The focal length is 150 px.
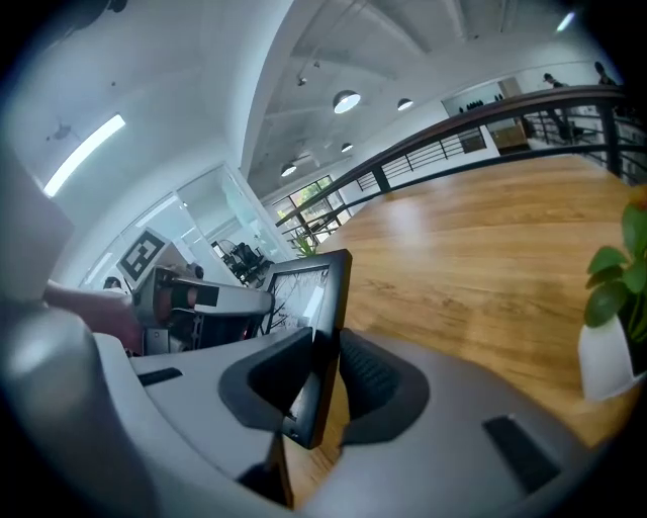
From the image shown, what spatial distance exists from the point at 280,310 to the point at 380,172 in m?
0.996

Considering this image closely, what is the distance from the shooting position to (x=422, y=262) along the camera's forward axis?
9.15 inches

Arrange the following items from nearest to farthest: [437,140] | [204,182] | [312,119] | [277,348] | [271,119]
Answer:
[277,348]
[437,140]
[204,182]
[271,119]
[312,119]

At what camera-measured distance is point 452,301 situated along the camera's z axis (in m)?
0.148

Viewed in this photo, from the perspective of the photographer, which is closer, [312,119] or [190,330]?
[190,330]

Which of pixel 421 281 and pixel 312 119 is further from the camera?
pixel 312 119

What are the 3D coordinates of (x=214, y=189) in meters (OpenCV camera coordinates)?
(-2.133, -1.256, 2.424)

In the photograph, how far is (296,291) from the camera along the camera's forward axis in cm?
13.8

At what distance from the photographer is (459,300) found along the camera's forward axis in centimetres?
14.2

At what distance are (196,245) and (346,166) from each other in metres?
6.477

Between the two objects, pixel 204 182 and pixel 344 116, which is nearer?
pixel 204 182

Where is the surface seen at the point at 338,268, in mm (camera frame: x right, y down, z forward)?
(10, 11, 125)

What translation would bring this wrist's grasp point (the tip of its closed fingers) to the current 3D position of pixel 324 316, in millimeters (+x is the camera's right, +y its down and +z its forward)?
(6, -5, 7)

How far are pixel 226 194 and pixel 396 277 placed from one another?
140.72 inches

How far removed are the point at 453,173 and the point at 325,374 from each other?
2.826 ft

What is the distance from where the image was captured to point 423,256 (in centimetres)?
24.2

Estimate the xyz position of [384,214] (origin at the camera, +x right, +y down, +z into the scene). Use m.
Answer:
(0.214, -0.145, 0.523)

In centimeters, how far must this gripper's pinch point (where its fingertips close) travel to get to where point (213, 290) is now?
10.2

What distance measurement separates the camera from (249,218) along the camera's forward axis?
2.743 meters

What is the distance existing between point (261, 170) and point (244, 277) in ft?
11.079

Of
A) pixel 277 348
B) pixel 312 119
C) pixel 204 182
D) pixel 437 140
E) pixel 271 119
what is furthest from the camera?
pixel 312 119

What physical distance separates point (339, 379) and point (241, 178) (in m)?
2.842

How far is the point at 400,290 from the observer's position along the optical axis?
0.212 m

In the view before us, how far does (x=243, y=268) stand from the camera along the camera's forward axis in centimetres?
395.2

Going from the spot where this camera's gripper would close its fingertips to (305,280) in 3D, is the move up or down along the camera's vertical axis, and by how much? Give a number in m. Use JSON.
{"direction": "up", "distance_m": 0.029}

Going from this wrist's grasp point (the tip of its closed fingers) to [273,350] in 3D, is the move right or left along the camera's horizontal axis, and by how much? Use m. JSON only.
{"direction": "left", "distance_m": 0.021}

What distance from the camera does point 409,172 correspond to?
14.982ft
